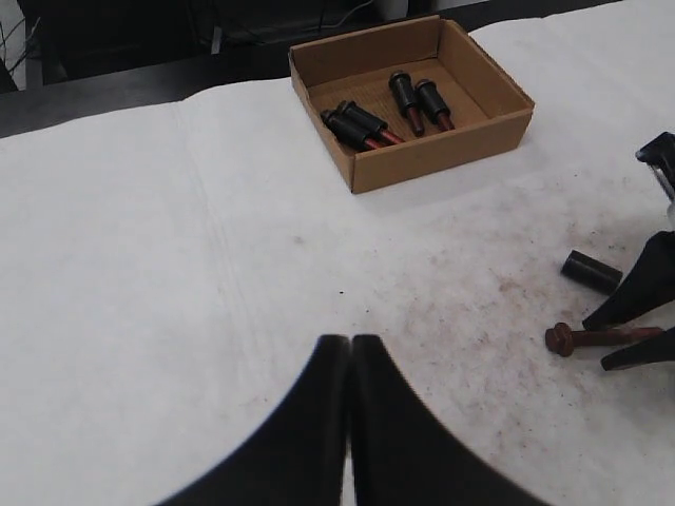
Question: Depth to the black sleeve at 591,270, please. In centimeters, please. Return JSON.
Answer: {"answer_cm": 34.0}

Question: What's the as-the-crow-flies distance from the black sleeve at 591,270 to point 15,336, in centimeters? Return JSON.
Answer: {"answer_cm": 36.4}

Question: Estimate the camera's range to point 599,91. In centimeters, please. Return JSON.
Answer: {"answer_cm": 48.9}

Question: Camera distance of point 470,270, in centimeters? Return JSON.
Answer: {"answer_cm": 35.8}

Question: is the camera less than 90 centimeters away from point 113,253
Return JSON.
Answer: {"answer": true}

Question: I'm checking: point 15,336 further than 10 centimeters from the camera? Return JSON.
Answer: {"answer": true}

